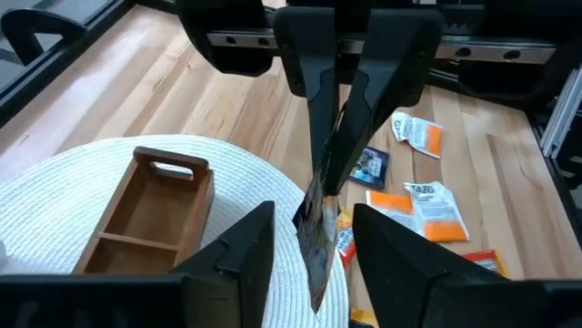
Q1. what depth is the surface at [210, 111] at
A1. Roughly 397mm from the viewpoint.

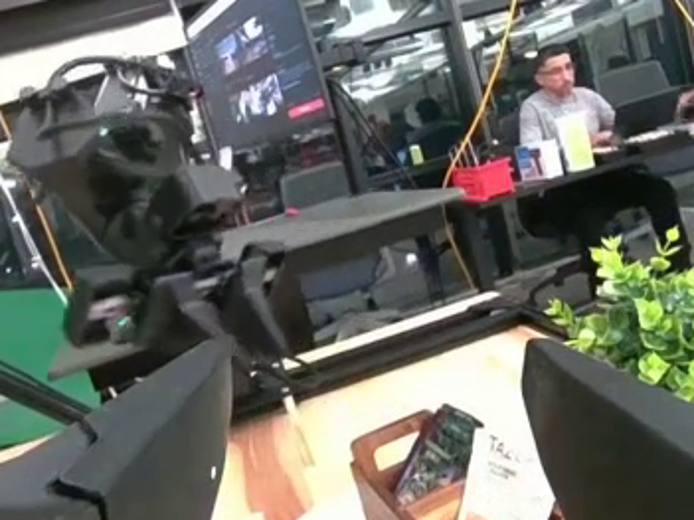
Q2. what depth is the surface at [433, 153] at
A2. Roughly 3683mm from the viewpoint.

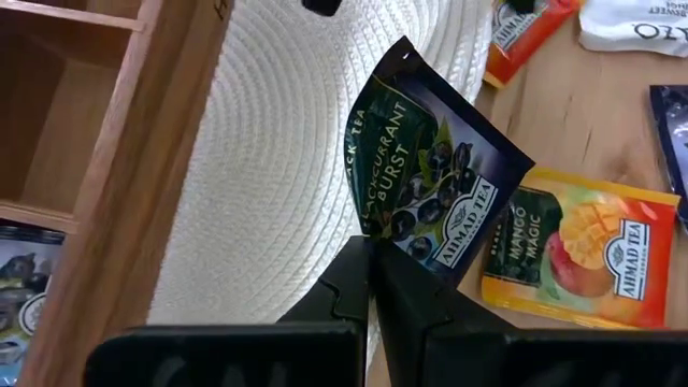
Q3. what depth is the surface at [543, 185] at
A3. Roughly 158mm from the viewpoint.

